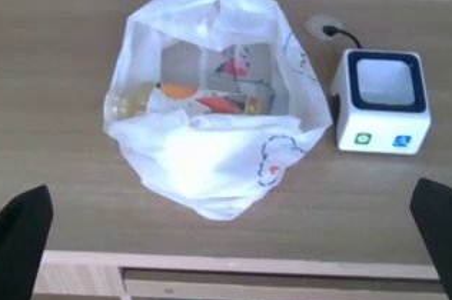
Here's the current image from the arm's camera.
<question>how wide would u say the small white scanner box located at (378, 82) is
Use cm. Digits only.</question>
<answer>9.8</answer>
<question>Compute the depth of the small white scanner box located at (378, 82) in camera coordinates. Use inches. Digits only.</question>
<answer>21.6</answer>
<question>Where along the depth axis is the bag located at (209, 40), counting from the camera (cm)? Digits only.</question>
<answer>63.2</answer>
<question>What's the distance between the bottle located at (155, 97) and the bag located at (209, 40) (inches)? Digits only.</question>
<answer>6.3</answer>
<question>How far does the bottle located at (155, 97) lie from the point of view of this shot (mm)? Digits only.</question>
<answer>530</answer>
